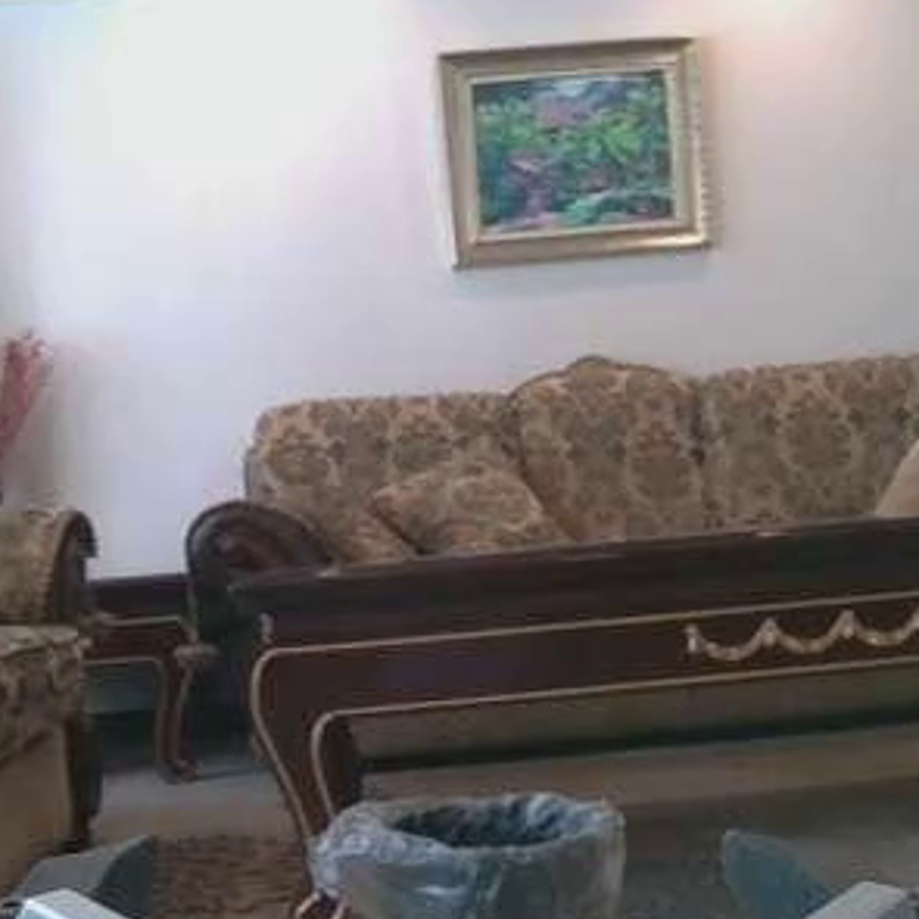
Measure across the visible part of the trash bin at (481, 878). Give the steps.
Real span ≈ 29.5 cm
Edges: (313, 878), (621, 878)
Span in pixels = 621 - 313 = 308 px
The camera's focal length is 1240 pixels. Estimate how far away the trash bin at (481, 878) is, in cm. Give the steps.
Depth = focal length · real span / span in pixels = 1240 · 29.5 / 308 = 118.8 cm
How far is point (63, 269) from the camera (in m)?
3.865
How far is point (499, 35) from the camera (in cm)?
387.2
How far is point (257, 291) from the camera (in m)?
3.877
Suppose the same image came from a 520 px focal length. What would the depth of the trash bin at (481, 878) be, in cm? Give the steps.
Depth = focal length · real span / span in pixels = 520 · 29.5 / 308 = 49.8 cm
